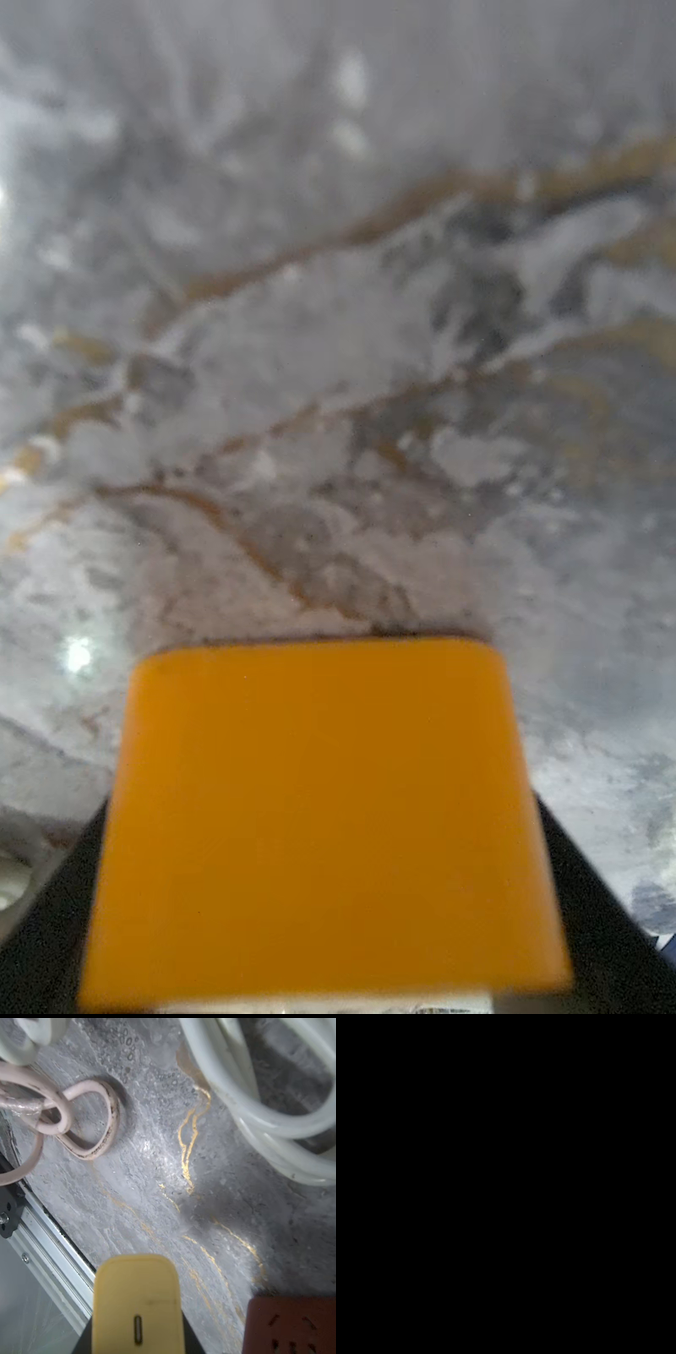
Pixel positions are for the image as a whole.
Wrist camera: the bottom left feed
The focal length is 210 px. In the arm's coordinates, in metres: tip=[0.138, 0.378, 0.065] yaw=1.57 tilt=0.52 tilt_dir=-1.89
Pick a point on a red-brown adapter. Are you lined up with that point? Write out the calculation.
Red-brown adapter: at (332, 1343)
Going straight down, the gripper lands at: (183, 1254)
Offset right in the image ≈ 0.073 m
Offset up in the image ≈ -0.003 m
Image right, in the arm's axes = (cos(yaw), sin(yaw)) = (cos(1.57), sin(1.57)) = (0.001, 1.000)
Image up, in the arm's axes = (-sin(yaw), cos(yaw)) = (-1.000, 0.001)
Move = offset right × image right + offset up × image up = 0.073 × (0.001, 1.000) + (-0.003) × (-1.000, 0.001) = (0.003, 0.073) m
New position = tip + move = (0.138, 0.378) + (0.003, 0.073) = (0.141, 0.451) m
Length of the move = √(0.003² + 0.073²) = 0.073 m
Lined up (within 0.02 m)? 0.073 ≥ 0.02, so no
